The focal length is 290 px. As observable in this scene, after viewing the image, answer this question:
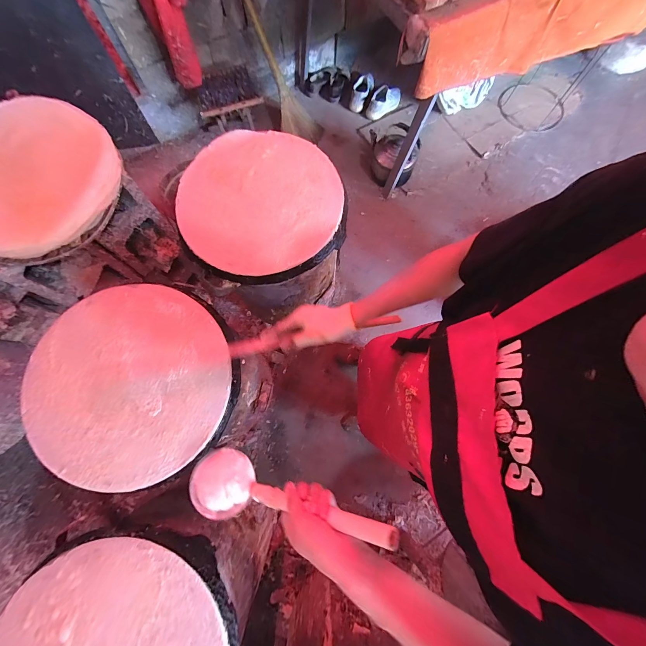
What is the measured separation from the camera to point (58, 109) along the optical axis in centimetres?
71.1

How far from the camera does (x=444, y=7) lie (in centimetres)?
86.0

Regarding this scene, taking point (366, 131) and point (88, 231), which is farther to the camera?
point (366, 131)

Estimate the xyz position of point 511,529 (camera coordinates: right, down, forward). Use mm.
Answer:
(137, 150, 212)

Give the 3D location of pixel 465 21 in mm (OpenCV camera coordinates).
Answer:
(432, -912, 884)

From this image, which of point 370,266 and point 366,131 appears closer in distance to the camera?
point 370,266

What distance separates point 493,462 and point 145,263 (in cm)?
118.8

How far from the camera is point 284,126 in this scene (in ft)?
5.731

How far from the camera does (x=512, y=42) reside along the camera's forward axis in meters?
1.076

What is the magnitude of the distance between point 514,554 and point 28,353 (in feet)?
3.823

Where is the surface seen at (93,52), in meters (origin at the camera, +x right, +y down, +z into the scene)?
(-0.816, -0.963, 1.040)

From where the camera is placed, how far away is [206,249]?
2.101ft

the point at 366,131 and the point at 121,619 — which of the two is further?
the point at 366,131

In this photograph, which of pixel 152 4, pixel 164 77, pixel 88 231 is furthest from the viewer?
pixel 164 77

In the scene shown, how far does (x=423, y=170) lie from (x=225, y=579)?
1.996 meters

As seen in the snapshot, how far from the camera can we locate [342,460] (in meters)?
1.353

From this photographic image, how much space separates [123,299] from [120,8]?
4.700 ft

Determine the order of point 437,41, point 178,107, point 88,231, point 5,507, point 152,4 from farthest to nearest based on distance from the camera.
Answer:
point 178,107
point 152,4
point 5,507
point 437,41
point 88,231

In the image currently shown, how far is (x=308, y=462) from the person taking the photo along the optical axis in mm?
1352

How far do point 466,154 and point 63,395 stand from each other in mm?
2187

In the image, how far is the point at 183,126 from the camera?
1.730 metres

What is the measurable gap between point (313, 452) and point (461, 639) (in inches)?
45.11

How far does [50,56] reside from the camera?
40.19 inches
